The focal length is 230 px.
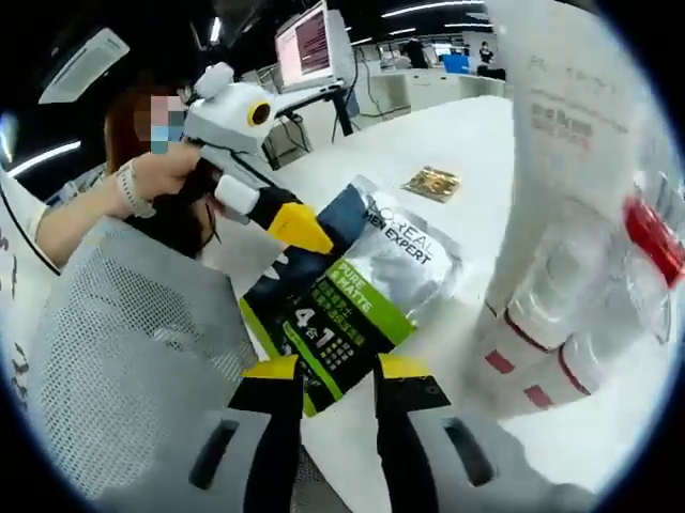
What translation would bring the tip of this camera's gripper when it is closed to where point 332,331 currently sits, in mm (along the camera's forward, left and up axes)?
(17, 16, 6)

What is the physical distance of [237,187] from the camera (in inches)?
5.59

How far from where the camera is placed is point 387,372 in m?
0.086

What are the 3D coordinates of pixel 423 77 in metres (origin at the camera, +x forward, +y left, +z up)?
(1.879, -0.977, 2.093)

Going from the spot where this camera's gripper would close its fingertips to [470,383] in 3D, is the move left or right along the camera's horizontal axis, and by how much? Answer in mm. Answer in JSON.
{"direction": "right", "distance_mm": 74}

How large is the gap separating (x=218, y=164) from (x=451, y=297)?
8.07 inches

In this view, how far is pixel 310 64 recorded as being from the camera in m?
0.432

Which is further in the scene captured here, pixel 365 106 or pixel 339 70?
pixel 365 106

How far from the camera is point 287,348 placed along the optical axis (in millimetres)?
151

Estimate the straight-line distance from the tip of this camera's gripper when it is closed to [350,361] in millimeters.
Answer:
13

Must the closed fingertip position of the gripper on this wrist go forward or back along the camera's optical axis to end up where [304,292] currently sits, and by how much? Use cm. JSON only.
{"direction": "forward", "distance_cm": 3.5}

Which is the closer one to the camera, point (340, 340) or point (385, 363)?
point (385, 363)

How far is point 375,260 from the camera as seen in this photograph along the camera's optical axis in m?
0.155

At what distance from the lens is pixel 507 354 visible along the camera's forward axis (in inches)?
2.69

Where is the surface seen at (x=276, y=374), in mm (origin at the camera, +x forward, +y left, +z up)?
(84, 26, -50)

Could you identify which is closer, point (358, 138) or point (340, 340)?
point (340, 340)

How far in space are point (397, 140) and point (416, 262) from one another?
13.74 inches

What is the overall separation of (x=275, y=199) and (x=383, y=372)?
12.7 cm

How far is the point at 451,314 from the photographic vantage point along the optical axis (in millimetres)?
150

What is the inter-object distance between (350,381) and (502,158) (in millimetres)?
378

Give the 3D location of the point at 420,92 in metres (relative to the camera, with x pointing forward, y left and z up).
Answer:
(2.074, -0.976, 1.992)

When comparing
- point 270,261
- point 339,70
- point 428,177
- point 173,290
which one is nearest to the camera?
point 173,290

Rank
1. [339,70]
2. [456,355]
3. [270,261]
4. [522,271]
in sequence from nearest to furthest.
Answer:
[522,271] → [456,355] → [270,261] → [339,70]

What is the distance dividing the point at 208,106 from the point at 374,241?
17.7 centimetres

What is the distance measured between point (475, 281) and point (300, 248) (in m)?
0.145

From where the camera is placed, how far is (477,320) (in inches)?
5.43

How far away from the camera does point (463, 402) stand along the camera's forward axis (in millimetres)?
105
